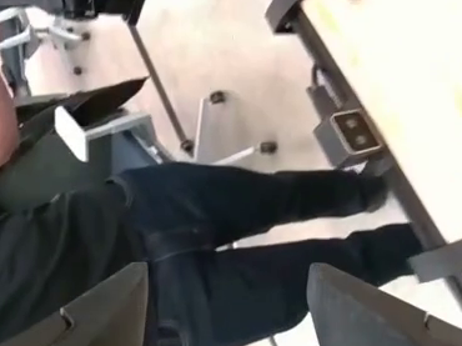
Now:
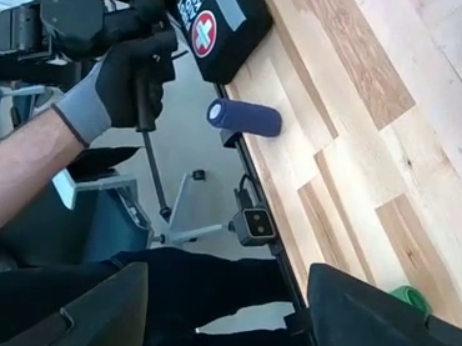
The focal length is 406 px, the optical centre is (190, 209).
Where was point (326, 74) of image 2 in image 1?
out of view
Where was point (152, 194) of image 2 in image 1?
[169, 128]
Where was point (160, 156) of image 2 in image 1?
[169, 84]
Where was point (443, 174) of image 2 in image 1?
out of view
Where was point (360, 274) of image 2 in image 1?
out of view
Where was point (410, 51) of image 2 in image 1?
out of view
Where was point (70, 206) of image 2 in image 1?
[84, 158]
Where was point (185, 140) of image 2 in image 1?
[195, 61]
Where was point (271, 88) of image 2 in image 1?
out of view
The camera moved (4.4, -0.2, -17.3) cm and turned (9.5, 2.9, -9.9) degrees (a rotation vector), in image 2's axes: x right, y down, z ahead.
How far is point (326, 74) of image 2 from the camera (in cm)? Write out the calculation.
Same point in image 1: out of view, so can't triangulate
Depth by eye ≈ 50.3 cm
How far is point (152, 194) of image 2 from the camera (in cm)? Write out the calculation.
Same point in image 1: (169, 128)
Lens distortion: small
Corrected for the turn = (169, 128) rotated by (-9.5, -2.9, 9.9) degrees = (157, 192)
Parallax in x = 157 - 152 = 5 px, too small to triangulate
Depth by eye ≈ 253.9 cm
